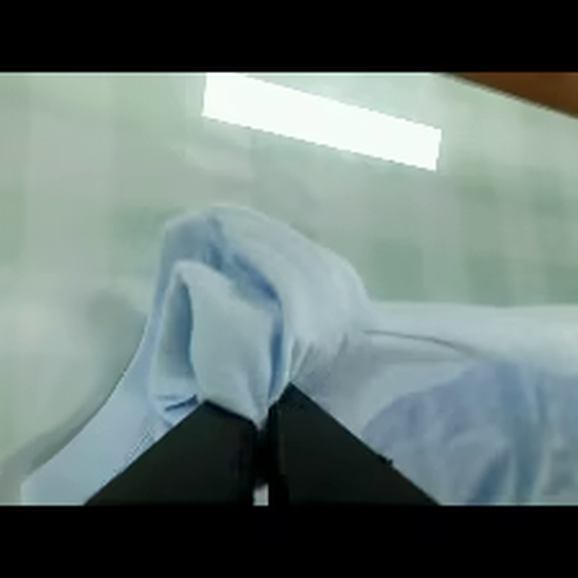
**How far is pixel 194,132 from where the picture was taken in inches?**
13.2 inches

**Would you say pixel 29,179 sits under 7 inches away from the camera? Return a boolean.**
False

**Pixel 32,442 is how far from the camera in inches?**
10.1 inches

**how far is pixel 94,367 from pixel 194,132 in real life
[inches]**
5.5 inches

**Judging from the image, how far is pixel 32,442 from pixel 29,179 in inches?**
4.7 inches

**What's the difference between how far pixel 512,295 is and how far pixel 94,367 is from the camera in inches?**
5.7 inches

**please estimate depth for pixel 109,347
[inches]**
11.1 inches

